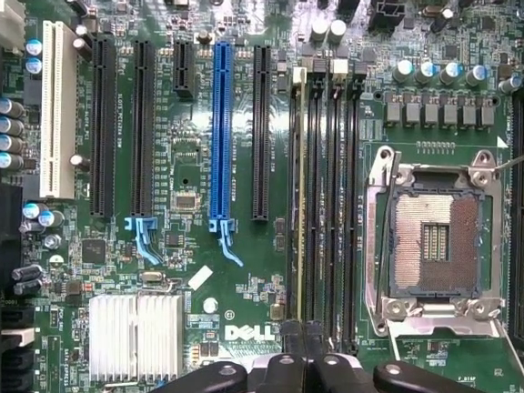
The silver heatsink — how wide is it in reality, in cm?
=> 4.3 cm
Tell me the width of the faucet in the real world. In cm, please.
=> Can't see any faucet
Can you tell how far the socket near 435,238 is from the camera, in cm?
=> 19.6 cm
